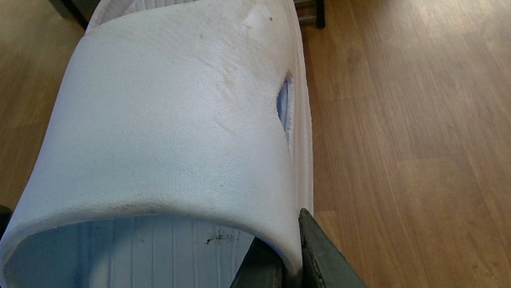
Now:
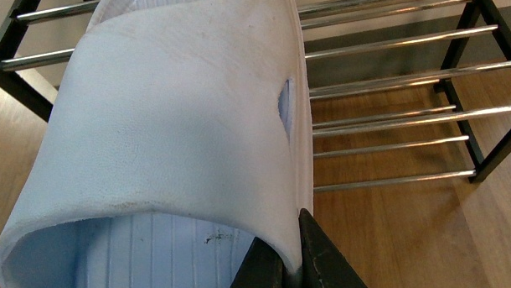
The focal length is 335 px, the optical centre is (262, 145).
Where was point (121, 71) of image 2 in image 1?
moved
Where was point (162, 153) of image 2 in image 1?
moved
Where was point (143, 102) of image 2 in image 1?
moved
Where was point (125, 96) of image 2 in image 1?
moved
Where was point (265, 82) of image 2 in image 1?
moved
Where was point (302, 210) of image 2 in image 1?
on the gripper
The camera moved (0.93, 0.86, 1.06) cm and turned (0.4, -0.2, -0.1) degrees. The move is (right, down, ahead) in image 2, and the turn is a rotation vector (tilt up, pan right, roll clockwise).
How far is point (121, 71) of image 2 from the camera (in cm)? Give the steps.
Match in image 1: it moved, so can't triangulate
Depth ≈ 9.1 cm
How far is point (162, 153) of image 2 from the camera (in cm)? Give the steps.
Match in image 1: it moved, so can't triangulate
Depth ≈ 7.4 cm
